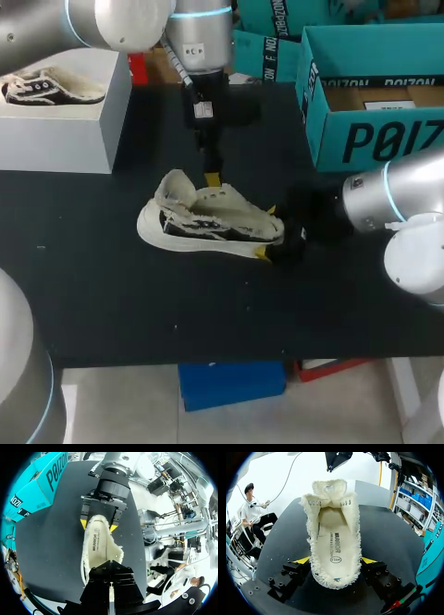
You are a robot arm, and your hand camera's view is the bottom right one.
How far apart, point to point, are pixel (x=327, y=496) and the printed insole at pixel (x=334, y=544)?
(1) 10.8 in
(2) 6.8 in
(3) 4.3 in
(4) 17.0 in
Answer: (3)
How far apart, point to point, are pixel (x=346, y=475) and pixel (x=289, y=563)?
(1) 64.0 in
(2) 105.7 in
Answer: (1)
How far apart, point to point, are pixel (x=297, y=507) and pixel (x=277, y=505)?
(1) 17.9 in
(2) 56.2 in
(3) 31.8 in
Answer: (2)
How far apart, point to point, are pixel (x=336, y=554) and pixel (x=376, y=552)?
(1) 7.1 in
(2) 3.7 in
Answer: (2)
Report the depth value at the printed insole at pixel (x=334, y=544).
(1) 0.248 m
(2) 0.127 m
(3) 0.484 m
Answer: (2)
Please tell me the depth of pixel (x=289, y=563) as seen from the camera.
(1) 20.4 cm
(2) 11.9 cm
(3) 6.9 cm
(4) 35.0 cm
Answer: (3)
